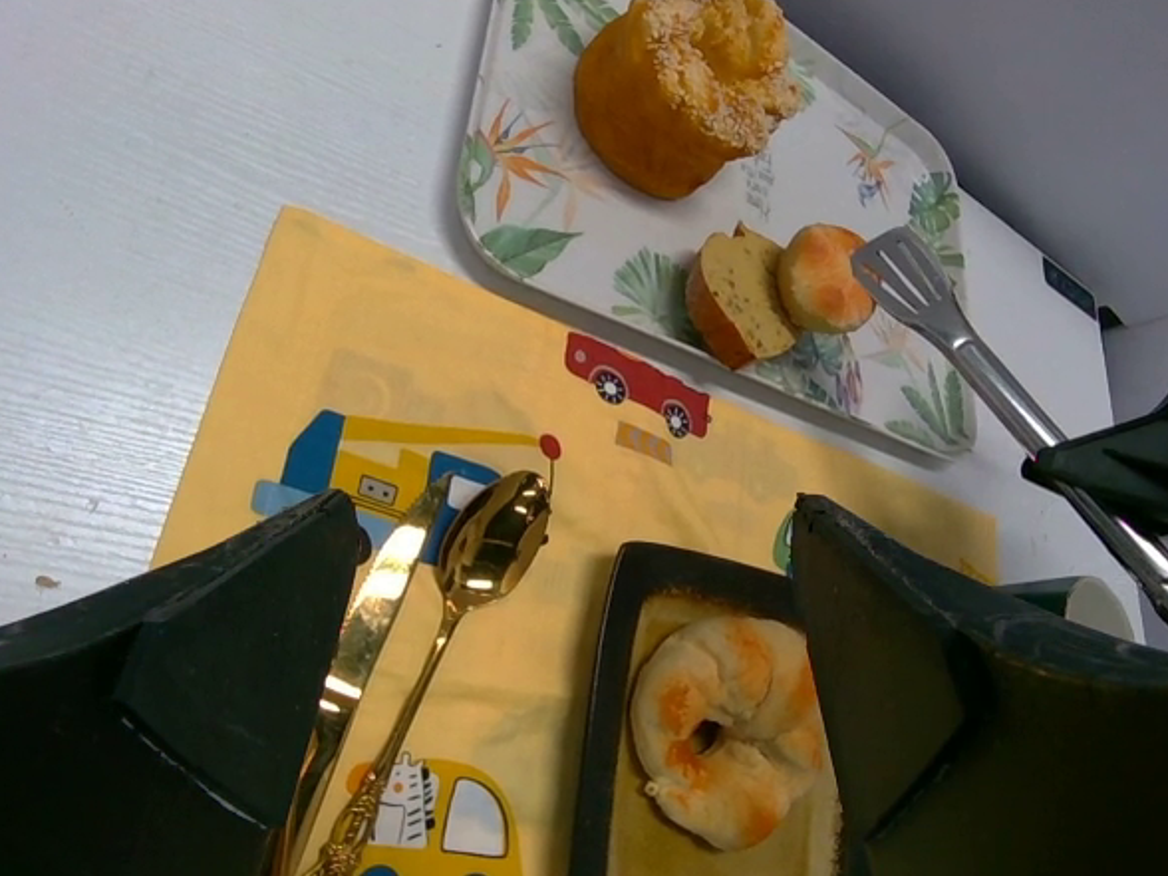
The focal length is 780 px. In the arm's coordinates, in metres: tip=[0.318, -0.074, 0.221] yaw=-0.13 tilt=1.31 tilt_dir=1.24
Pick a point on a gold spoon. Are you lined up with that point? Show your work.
Gold spoon: pixel (497, 535)
Spot straight below the gripper: (278, 614)
Offset right in the image ~ 0.079 m
Offset up in the image ~ 0.037 m
Image right, in the arm's axes = (cos(yaw), sin(yaw)) = (cos(-0.13), sin(-0.13)) = (0.992, -0.130)
Image up, in the arm's axes = (-sin(yaw), cos(yaw)) = (0.130, 0.992)
Move = offset right * image right + offset up * image up = 0.079 * (0.992, -0.130) + 0.037 * (0.130, 0.992) = (0.083, 0.026) m
New position = tip + move = (0.318, -0.074) + (0.083, 0.026) = (0.401, -0.048) m
Length of the move = sqrt(0.083**2 + 0.026**2) = 0.087 m
Lined up (within 0.02 m)? 0.087 >= 0.02, so no
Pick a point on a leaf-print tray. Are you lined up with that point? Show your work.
Leaf-print tray: pixel (555, 221)
Spot straight below the gripper: (278, 614)
Offset right in the image ~ 0.111 m
Offset up in the image ~ 0.218 m
Image right, in the arm's axes = (cos(yaw), sin(yaw)) = (cos(-0.13), sin(-0.13)) = (0.992, -0.130)
Image up, in the arm's axes = (-sin(yaw), cos(yaw)) = (0.130, 0.992)
Move = offset right * image right + offset up * image up = 0.111 * (0.992, -0.130) + 0.218 * (0.130, 0.992) = (0.138, 0.202) m
New position = tip + move = (0.318, -0.074) + (0.138, 0.202) = (0.456, 0.128) m
Length of the move = sqrt(0.138**2 + 0.202**2) = 0.245 m
Lined up (within 0.02 m)? 0.245 >= 0.02, so no
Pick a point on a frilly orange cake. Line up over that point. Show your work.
Frilly orange cake: pixel (686, 88)
Spot straight below the gripper: (278, 614)
Offset right in the image ~ 0.137 m
Offset up in the image ~ 0.264 m
Image right, in the arm's axes = (cos(yaw), sin(yaw)) = (cos(-0.13), sin(-0.13)) = (0.992, -0.130)
Image up, in the arm's axes = (-sin(yaw), cos(yaw)) = (0.130, 0.992)
Move = offset right * image right + offset up * image up = 0.137 * (0.992, -0.130) + 0.264 * (0.130, 0.992) = (0.170, 0.244) m
New position = tip + move = (0.318, -0.074) + (0.170, 0.244) = (0.488, 0.170) m
Length of the move = sqrt(0.170**2 + 0.244**2) = 0.297 m
Lined up already (within 0.02 m)? 0.297 >= 0.02, so no
